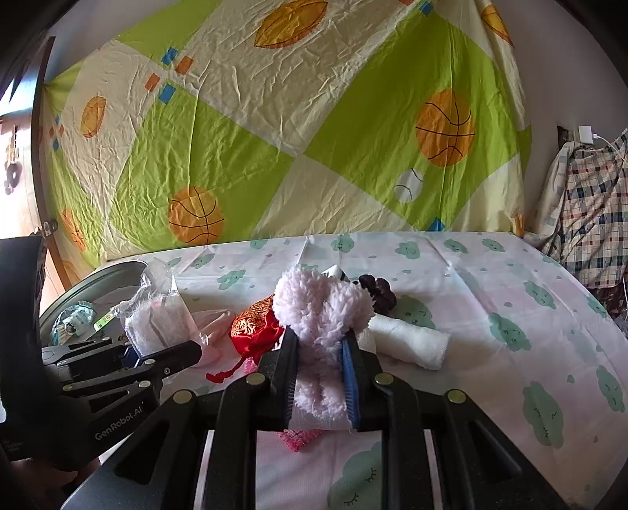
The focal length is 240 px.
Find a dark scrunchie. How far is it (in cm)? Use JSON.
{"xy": [379, 294], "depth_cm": 25.1}
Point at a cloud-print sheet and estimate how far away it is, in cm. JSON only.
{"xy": [490, 282], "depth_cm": 27.8}
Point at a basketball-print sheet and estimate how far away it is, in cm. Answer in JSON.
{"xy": [314, 129], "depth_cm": 38.2}
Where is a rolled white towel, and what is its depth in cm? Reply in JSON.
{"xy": [408, 339], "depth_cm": 18.5}
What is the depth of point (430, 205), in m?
0.44
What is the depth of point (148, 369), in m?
0.11
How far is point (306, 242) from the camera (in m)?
0.46
